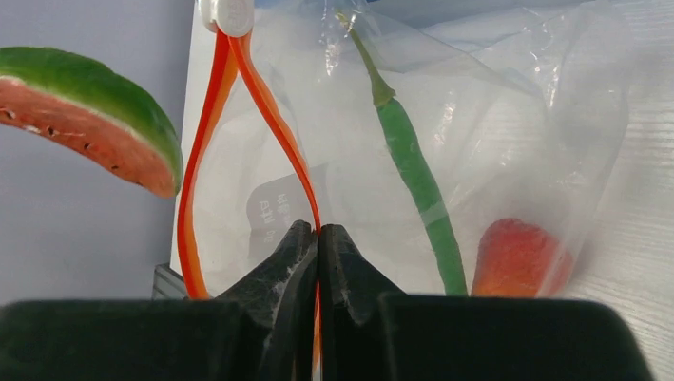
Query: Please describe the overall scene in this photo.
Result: A dark gripper is positioned above a clear plastic bag, with a long green pod and a reddish object beside or within the plastic. A piece resembling a watermelon slice appears on the left, and a looped orange strap with a white end hangs near the gripper. The background consists of pale and grey surfaces.
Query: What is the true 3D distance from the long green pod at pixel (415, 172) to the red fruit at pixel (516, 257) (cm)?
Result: 11.2
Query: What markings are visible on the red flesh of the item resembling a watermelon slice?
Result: The red flesh is marked with small dark spots that resemble seeds.
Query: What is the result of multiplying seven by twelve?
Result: Seven multiplied by twelve equals eighty-four.
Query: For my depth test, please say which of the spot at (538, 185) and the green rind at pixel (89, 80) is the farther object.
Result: spot at (538, 185)
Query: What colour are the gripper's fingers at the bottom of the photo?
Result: The gripper's fingers are black.
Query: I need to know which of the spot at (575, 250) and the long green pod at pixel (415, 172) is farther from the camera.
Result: long green pod at pixel (415, 172)
